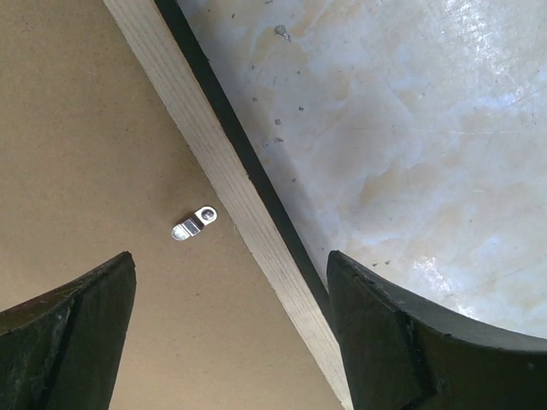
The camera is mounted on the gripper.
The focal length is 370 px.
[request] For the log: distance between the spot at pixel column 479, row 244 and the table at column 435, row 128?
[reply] approx. 5.8 cm
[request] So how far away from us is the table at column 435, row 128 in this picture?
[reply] approx. 14.1 cm
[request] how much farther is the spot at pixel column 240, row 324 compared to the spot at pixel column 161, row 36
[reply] approx. 8.0 cm
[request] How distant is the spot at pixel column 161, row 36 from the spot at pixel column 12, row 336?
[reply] approx. 9.5 cm
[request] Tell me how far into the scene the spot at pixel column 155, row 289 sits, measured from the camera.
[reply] approx. 18.9 cm
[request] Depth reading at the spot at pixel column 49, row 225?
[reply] approx. 17.4 cm
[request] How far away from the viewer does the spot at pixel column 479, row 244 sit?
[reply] approx. 16.4 cm
